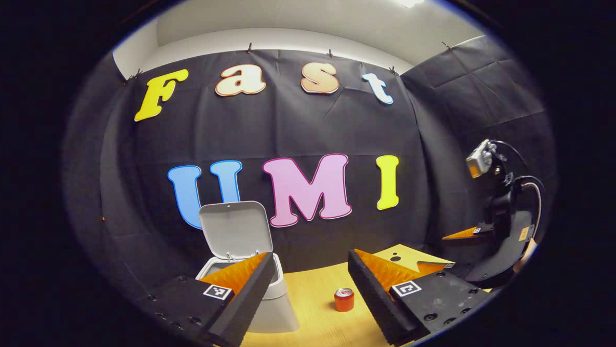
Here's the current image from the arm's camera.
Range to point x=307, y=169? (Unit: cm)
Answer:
68.8 centimeters
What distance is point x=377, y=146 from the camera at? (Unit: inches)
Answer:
29.9 inches
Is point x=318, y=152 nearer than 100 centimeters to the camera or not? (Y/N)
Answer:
Y
